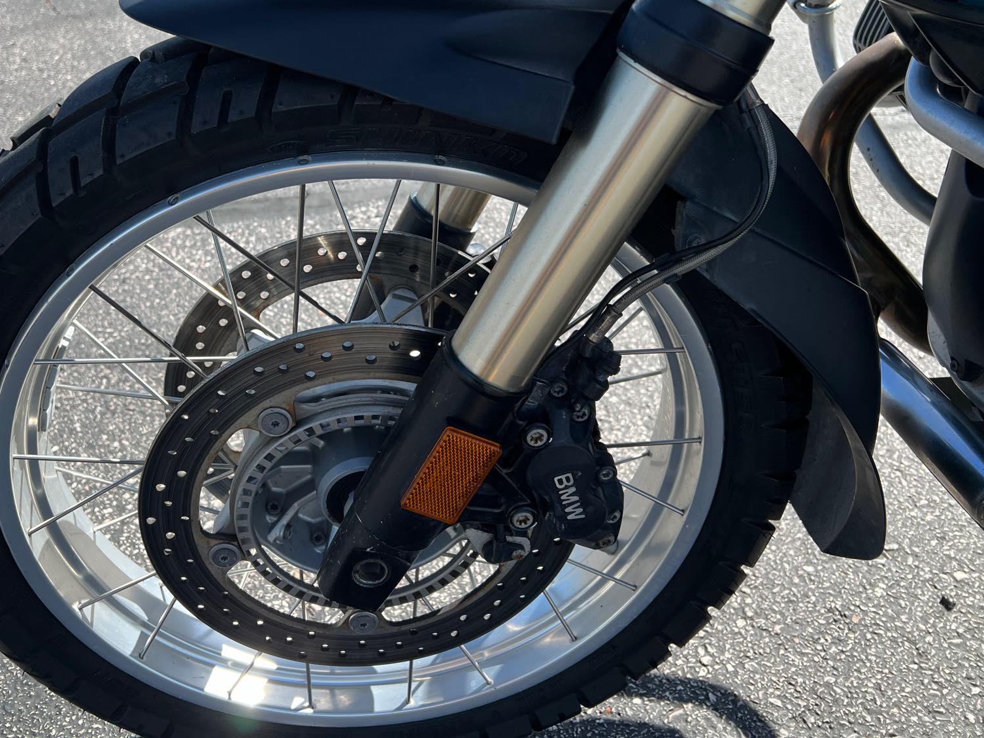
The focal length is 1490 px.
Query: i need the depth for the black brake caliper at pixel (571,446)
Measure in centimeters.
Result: Depth: 96.3 cm.
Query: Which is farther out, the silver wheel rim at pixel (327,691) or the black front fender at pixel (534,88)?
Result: It would be the silver wheel rim.
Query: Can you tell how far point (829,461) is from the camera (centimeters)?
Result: I'd estimate 101.9 cm.
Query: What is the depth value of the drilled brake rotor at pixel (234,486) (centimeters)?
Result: Around 104.6 cm.
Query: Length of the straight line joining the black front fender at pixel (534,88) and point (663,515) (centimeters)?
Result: Just about 37.5 cm.
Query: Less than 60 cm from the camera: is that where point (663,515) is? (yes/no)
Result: No.
